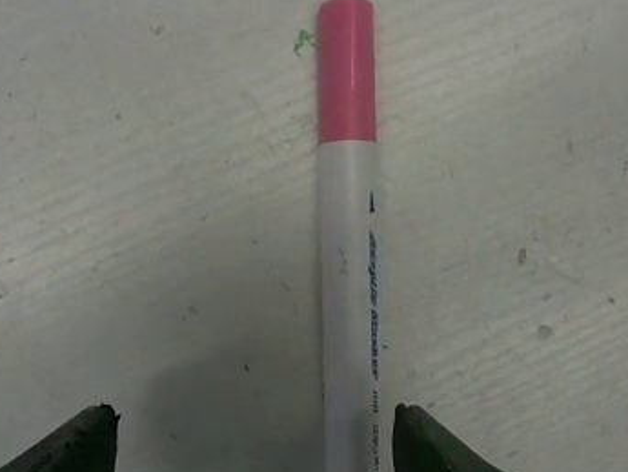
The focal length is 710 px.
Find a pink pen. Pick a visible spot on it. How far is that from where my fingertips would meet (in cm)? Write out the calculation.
Where the fingertips would meet: at (265, 414), depth ~ 14.8 cm
Pink pen: at (350, 310), depth ~ 16.1 cm
Ahead = object depth - fingertip depth = 16.1 - 14.8 = 1.3 cm
Right of the fingertips ~ 1.9 cm
Down from the fingertips ~ -2.1 cm
Total distance = sqrt(ahead**2 + right**2 + down**2) = sqrt(1.3**2 + 1.9**2 + (-2.1)**2) = 3.1 cm
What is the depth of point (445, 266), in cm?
16.5
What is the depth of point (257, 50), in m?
0.158
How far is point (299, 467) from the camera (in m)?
0.170
